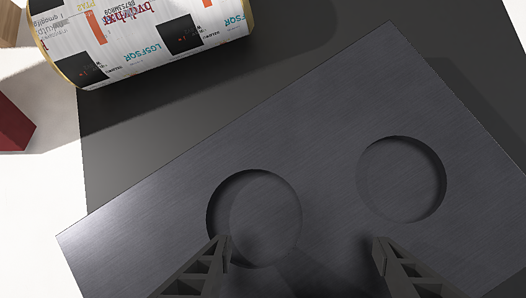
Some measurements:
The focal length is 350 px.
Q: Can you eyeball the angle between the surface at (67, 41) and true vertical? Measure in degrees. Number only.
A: 52
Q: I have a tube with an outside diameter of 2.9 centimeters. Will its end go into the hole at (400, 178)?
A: yep
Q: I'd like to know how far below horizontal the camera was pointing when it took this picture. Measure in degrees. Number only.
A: 76
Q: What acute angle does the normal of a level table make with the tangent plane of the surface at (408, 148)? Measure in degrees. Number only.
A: 90
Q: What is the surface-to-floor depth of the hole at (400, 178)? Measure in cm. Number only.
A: 0.7
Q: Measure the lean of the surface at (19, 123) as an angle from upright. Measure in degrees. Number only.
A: 0
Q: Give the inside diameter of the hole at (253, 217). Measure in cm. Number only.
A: 4.9
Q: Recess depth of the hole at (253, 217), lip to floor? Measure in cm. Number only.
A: 1.0
